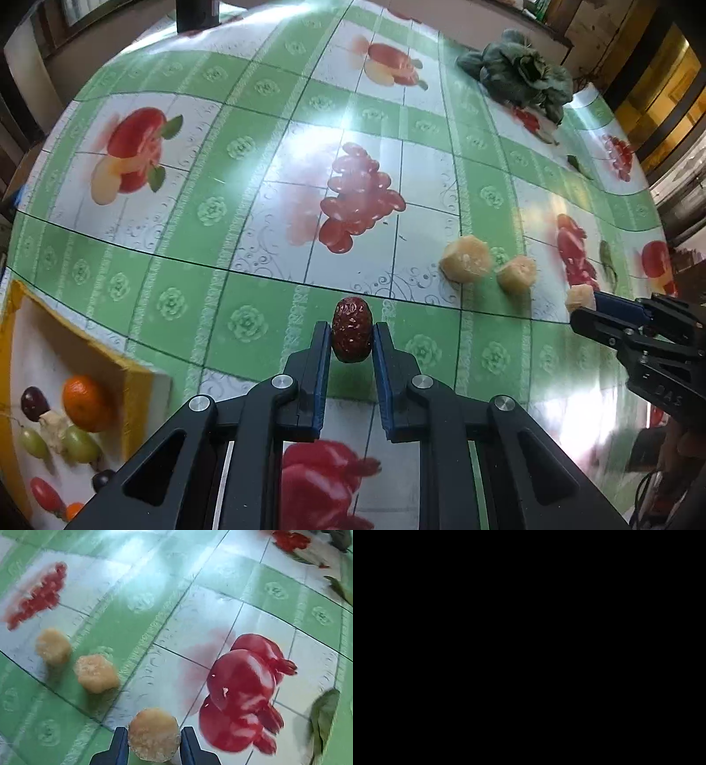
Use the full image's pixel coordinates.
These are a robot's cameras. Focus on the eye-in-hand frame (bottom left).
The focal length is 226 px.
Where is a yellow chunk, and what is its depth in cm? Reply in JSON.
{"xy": [154, 740], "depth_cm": 11.1}
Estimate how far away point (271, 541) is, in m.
0.192
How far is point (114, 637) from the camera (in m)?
0.172
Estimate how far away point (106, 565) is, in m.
0.205
